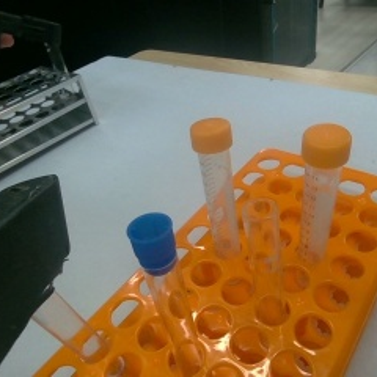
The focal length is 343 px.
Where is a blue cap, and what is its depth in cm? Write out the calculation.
Location: (157, 272)
Opposite edges: (144, 214), (166, 273)
Size in pixels = √((166 − 144)² + (273 − 214)²) = 63 px
True size ≈ 2.3 cm
Depth = focal length × true size / size in pixels = 343 × 2.3 / 63 = 12.5 cm
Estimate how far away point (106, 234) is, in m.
0.311
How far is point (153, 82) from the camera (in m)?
0.574
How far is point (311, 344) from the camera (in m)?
0.166
